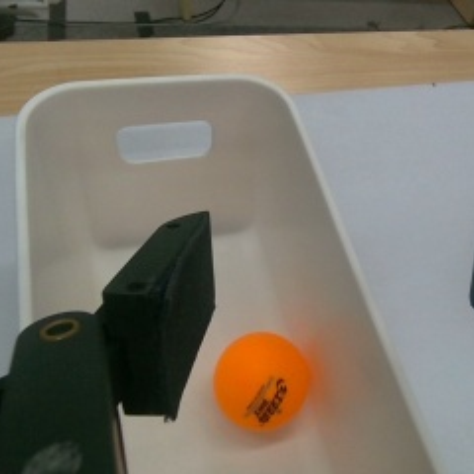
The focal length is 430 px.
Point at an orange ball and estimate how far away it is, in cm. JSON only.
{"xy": [263, 374], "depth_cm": 18.0}
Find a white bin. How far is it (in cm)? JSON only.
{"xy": [97, 200], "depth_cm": 20.3}
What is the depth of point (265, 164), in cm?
20.6
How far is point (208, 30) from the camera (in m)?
1.47
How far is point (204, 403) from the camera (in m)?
0.20
